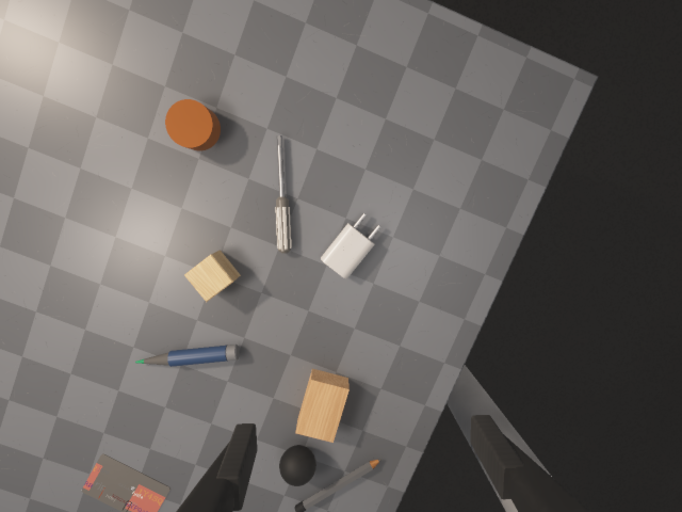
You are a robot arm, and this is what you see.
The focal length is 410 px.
<question>Could you estimate how far the point at (480, 20) is from the camera? Use cm. Round it.</question>
<answer>~125 centimeters</answer>
<question>Could you estimate how far the point at (529, 297) is from the camera? Use cm. Round it.</question>
<answer>~138 centimeters</answer>
<question>Could you estimate how far the screwdriver at pixel (282, 207) is from the camera? Use cm. Round it.</question>
<answer>~41 centimeters</answer>
<question>Could you estimate how far the block at pixel (322, 405) is from the camera? Use cm. Round it.</question>
<answer>~43 centimeters</answer>
<question>Could you estimate how far the point at (611, 211) is from the camera? Use cm. Round it.</question>
<answer>~135 centimeters</answer>
